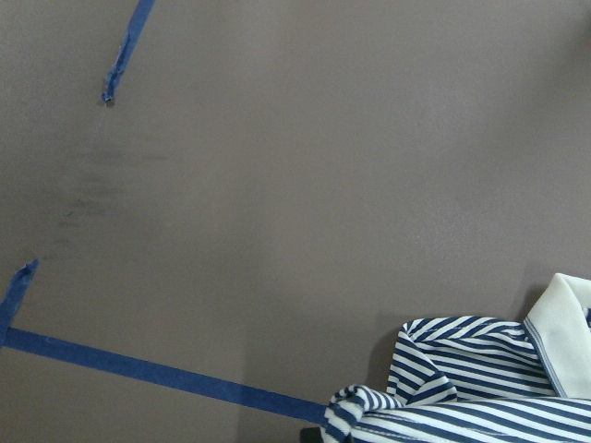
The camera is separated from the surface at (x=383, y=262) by 26.6 centimetres.
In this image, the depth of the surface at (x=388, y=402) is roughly 19.5 centimetres.
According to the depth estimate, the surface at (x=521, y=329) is 25.5 centimetres from the camera.
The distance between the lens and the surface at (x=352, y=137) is 28.9 centimetres.
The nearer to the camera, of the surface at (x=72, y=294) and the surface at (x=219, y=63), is the surface at (x=72, y=294).
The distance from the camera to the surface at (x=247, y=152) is 27.6 centimetres.
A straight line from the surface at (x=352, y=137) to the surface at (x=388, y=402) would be 16.9 centimetres long.
